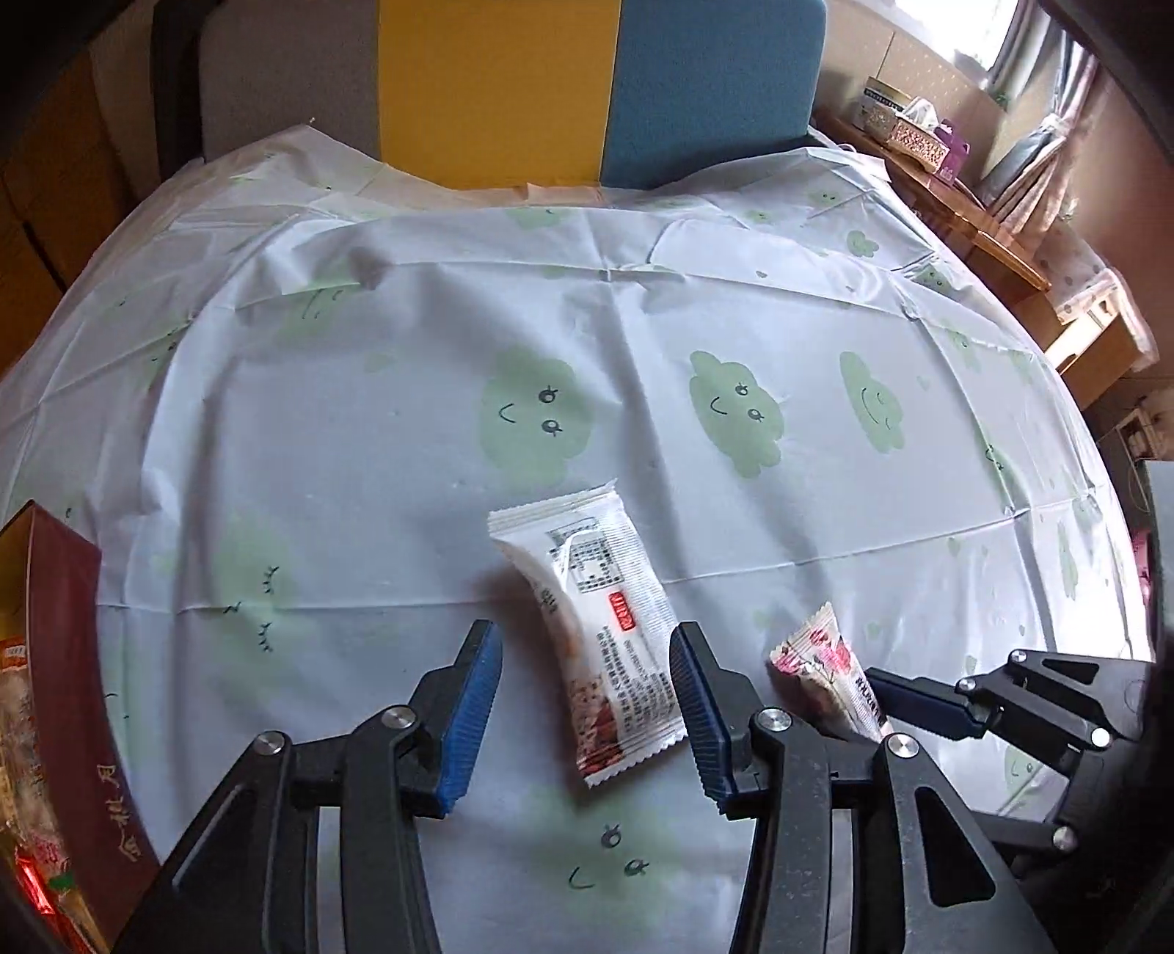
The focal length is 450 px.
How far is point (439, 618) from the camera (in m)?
0.139
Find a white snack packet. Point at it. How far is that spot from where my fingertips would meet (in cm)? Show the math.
Where the fingertips would meet: pixel (582, 630), depth: about 13.1 cm
White snack packet: pixel (577, 548), depth: about 14.2 cm
Ahead = object depth - fingertip depth = 14.2 - 13.1 = 1.1 cm
Right of the fingertips: about -0.2 cm
Down from the fingertips: about -2.3 cm
Straight-line distance = sqrt(ahead^2 + right^2 + down^2) = sqrt(1.1^2 + (-0.2)^2 + (-2.3)^2) = 2.6 cm
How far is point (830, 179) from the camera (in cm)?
47.8
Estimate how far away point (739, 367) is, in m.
0.205
